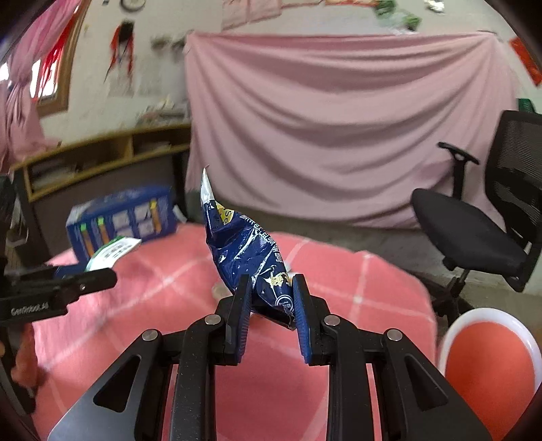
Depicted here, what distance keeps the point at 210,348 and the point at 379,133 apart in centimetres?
96.9

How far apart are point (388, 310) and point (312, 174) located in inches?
32.61

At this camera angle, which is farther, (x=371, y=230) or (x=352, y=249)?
(x=352, y=249)

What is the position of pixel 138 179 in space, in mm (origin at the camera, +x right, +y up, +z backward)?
(-835, 303, -1124)

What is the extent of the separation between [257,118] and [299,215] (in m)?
0.540

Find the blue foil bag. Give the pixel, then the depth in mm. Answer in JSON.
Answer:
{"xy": [247, 248], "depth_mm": 139}

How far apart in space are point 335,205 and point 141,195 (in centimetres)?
85.1

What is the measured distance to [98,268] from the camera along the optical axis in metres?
0.138

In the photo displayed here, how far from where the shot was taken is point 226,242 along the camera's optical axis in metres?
0.149

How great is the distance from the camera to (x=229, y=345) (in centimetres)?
6.7

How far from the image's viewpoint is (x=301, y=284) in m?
0.107

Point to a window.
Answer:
(51,85)

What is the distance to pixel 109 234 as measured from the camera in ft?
0.798

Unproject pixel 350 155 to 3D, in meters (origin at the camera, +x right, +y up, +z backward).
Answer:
(0.367, 0.320, -0.852)

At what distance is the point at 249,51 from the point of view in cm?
79.7

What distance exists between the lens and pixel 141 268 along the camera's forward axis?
0.240m

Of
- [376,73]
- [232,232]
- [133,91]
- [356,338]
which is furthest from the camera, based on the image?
[133,91]

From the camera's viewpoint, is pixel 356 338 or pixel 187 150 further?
pixel 187 150

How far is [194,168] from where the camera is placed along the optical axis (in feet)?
3.654
